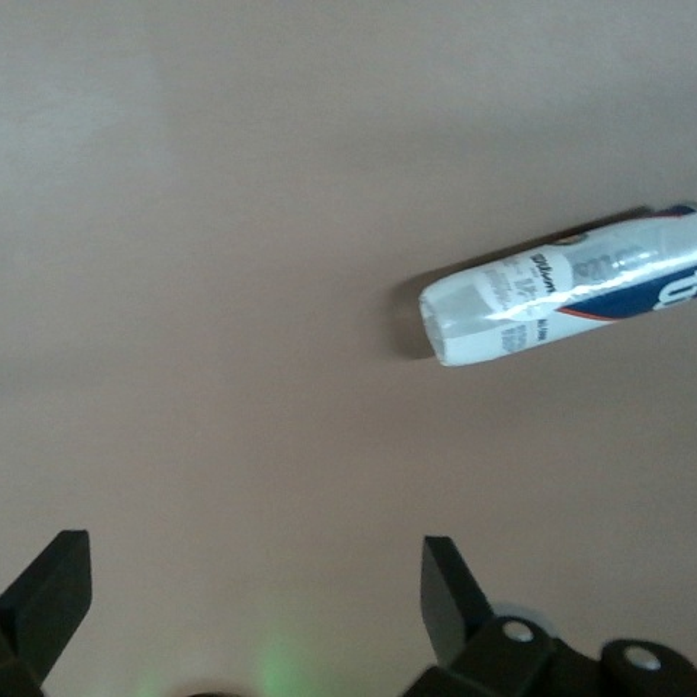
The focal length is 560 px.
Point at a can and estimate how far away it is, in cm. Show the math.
Location: (659, 260)
Endpoints: (564, 239), (591, 328)
Size in the image = sqrt((591 - 564)^2 + (328 - 239)^2) = 93 px
Physical size ≈ 7.1 cm
Distance = focal length * physical size / size in the image = 560 * 7.1 / 93 = 42.8 cm
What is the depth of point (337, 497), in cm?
55.4
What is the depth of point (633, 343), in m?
0.507
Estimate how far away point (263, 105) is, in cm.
42.2
